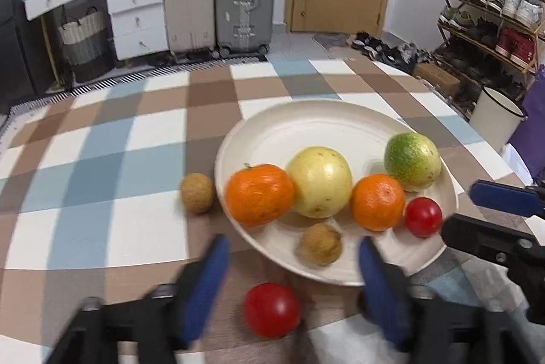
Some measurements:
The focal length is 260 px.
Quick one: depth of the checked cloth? 20.2 centimetres
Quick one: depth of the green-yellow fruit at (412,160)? 19.4 centimetres
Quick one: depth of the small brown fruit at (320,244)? 15.8 centimetres
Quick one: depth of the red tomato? 16.9 centimetres
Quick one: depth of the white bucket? 87.6 centimetres
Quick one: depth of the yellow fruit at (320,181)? 16.2 centimetres
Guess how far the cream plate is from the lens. 26.7 centimetres
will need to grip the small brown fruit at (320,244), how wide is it 2.8 centimetres
